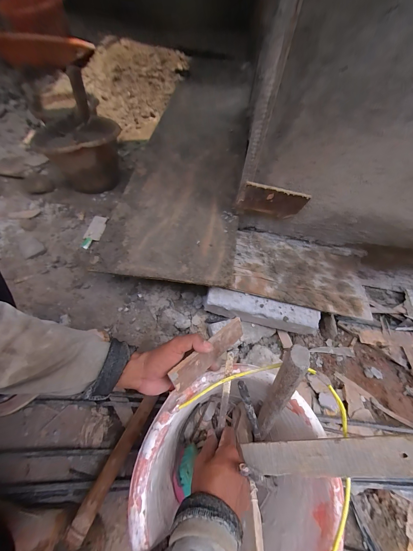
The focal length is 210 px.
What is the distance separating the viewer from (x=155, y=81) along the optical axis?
98.6 centimetres

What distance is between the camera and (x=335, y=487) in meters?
0.291

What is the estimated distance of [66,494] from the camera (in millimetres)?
404

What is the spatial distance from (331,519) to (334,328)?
45.7cm

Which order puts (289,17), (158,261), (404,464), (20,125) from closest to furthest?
(404,464) → (289,17) → (158,261) → (20,125)

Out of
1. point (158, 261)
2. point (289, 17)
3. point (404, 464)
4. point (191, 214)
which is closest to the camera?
point (404, 464)

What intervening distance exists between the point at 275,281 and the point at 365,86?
16.18 inches

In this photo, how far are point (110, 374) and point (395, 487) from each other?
2.091ft

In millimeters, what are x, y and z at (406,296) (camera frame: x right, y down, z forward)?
(690, 73, 710)

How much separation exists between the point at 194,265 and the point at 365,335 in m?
0.584

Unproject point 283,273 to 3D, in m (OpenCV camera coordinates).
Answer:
(0.221, -0.007, 0.591)

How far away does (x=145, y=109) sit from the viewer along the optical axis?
96.2cm

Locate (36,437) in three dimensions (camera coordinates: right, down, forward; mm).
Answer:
(-380, 361, 461)

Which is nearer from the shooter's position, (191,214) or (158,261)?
(158,261)

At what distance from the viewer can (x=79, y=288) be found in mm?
615

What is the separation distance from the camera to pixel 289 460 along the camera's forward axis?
0.299m

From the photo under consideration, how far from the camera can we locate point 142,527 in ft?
0.846

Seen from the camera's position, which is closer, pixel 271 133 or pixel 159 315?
pixel 271 133

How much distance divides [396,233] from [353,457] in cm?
61.4

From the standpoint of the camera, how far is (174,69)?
104.2 cm

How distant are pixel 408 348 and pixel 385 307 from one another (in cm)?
14.1

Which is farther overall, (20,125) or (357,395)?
(20,125)

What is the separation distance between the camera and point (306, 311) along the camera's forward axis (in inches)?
22.02
